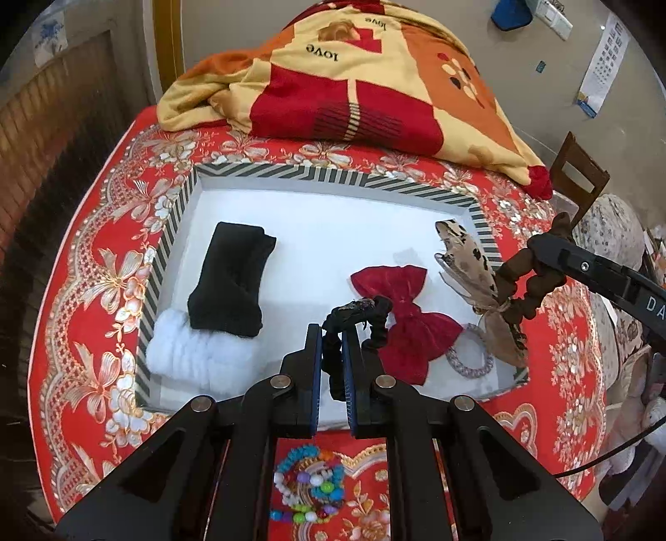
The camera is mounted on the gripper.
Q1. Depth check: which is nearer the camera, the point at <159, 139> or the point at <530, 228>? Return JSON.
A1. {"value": "point at <159, 139>"}

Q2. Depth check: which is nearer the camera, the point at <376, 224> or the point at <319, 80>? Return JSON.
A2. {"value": "point at <376, 224>"}

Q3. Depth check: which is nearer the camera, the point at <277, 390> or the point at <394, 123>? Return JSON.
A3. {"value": "point at <277, 390>"}

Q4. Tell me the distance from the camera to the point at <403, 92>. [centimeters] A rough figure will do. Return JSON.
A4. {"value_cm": 31}

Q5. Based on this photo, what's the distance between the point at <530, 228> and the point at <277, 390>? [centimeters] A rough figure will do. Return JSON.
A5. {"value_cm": 47}

